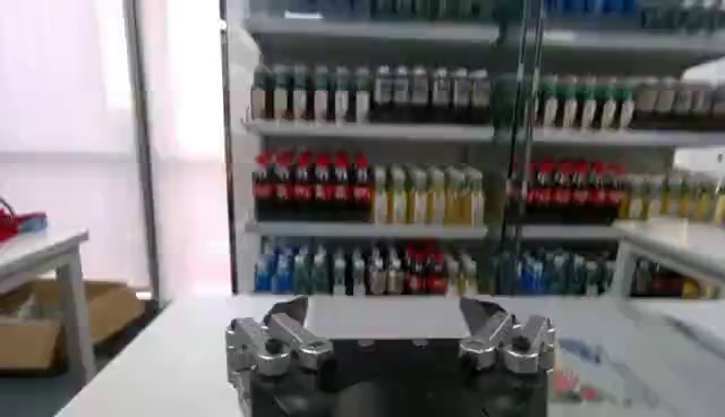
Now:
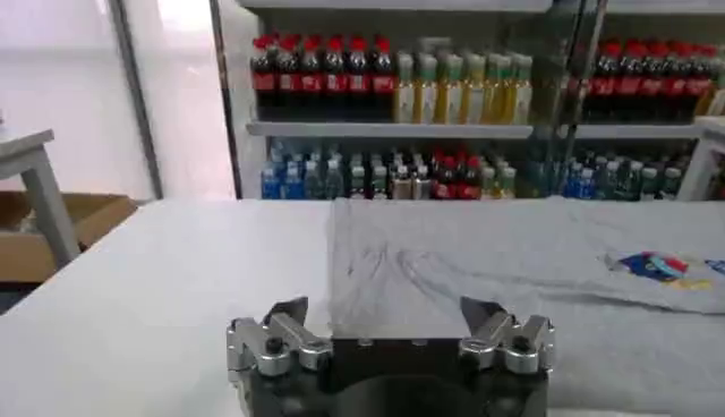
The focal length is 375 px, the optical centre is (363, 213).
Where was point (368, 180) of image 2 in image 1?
[349, 272]
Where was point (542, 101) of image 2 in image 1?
[493, 208]
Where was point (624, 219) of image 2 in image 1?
[519, 309]
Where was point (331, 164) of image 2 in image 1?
[317, 259]
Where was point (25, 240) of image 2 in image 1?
[29, 329]
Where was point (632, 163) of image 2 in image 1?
[575, 257]
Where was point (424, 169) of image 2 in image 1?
[397, 263]
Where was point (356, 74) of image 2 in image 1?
[339, 185]
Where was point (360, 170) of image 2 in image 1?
[342, 263]
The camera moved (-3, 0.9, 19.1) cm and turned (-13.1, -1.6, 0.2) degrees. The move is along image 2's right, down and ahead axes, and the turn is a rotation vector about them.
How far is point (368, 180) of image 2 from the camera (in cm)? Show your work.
Match in image 1: (349, 272)
Lens distortion: small
With the camera's turn undone = (349, 272) rotated by (13.1, 1.6, -0.2) degrees = (360, 186)
Disparity in x = 360 - 368 = -8 px, too small to triangulate
Depth by eye ≈ 127.9 cm
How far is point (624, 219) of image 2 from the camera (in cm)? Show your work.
Match in image 1: (519, 309)
Lens distortion: small
With the camera's turn undone = (519, 309) rotated by (13.1, 1.6, -0.2) degrees = (527, 221)
Disparity in x = 527 - 624 = -97 px
Pixels from centre = 527 - 363 = 164 px
Depth = (focal length * move right - pixels from centre * move ahead) / disparity = (375 * (-3) - 164 * 19.1) / (-97) = (-1125 - 3132.4) / (-97) = -4257.4 / (-97) = 43.9 cm
